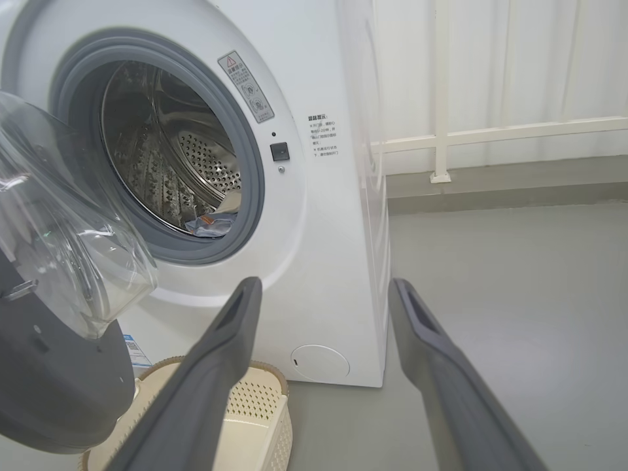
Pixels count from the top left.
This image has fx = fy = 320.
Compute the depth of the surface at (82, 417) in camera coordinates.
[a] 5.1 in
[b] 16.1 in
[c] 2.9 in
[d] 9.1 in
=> d
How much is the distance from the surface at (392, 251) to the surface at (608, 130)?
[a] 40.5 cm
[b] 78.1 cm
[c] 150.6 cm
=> b
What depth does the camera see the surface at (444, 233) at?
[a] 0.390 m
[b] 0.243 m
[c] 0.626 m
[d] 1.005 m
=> d
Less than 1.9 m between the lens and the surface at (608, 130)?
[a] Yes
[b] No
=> a
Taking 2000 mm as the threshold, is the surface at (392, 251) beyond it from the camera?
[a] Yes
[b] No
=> b
